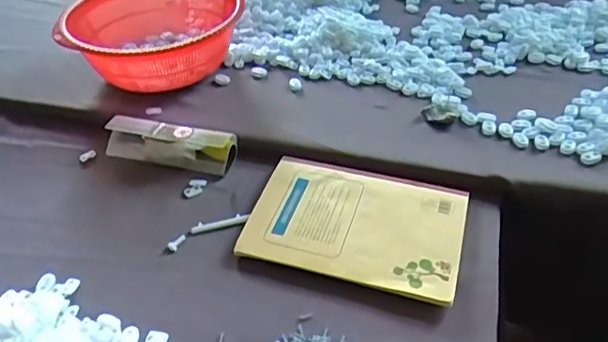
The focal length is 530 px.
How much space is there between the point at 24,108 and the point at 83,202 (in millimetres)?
235

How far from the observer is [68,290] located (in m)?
0.498

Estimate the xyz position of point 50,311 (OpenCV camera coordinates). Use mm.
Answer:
(-231, 128, 482)

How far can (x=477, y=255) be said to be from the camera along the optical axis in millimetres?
505

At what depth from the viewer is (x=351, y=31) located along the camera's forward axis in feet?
2.583

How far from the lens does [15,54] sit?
823mm

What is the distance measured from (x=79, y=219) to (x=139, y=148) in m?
0.115

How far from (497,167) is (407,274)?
184mm

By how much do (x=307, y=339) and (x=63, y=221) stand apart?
0.975ft

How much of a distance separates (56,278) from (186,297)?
0.131 meters

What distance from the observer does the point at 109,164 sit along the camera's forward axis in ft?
2.088

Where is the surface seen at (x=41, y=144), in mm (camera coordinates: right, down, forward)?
(-333, -34, 672)

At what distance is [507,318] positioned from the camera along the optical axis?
731 millimetres

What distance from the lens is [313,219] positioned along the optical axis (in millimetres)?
541

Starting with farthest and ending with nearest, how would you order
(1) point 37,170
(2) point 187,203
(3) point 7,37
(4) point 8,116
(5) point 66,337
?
(3) point 7,37 → (4) point 8,116 → (1) point 37,170 → (2) point 187,203 → (5) point 66,337

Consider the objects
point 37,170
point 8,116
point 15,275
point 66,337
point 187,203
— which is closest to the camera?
point 66,337

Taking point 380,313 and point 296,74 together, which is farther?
point 296,74

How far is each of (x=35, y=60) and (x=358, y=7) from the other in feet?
1.698

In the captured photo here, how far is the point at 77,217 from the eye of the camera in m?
0.566

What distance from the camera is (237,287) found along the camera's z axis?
0.491 m

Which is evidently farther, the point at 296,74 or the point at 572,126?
the point at 296,74

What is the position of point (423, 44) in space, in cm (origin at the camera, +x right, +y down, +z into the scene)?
(17.6, -18.5, 77.7)

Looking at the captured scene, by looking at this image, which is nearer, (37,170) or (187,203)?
(187,203)
